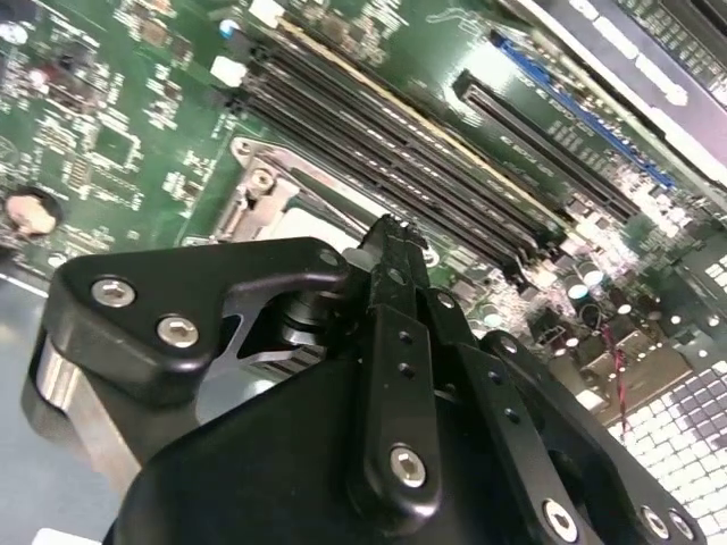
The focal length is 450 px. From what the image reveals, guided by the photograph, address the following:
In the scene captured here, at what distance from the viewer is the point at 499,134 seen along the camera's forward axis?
17.4 centimetres

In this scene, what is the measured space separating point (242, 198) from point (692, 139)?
5.97 inches

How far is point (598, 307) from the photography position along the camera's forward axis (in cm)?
21.2

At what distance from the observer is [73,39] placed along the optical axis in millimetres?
160

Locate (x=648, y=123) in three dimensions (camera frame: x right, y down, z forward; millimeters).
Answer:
(68, -35, 105)

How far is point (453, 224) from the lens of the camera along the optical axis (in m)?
0.195

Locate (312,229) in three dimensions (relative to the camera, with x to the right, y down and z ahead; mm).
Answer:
(-21, -17, 193)

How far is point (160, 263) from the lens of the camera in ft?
0.264

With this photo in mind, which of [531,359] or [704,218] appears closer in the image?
[531,359]

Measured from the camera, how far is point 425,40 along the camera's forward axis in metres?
0.157

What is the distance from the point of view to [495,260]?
0.669 ft

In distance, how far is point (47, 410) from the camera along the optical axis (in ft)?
0.247

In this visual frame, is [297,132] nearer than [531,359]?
No

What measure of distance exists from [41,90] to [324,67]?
11.0 centimetres

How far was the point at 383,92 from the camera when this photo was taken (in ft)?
0.539

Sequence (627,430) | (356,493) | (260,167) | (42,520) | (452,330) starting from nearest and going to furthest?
1. (356,493)
2. (452,330)
3. (260,167)
4. (627,430)
5. (42,520)

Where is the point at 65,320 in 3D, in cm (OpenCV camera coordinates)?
(-4.4, 0.7, 6.6)

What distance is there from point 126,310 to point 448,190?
0.478 feet

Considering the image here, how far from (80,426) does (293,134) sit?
0.132m

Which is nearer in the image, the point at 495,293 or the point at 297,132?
the point at 297,132

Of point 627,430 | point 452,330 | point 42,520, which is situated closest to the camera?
point 452,330

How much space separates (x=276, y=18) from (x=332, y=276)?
88mm

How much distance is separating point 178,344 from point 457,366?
0.056m
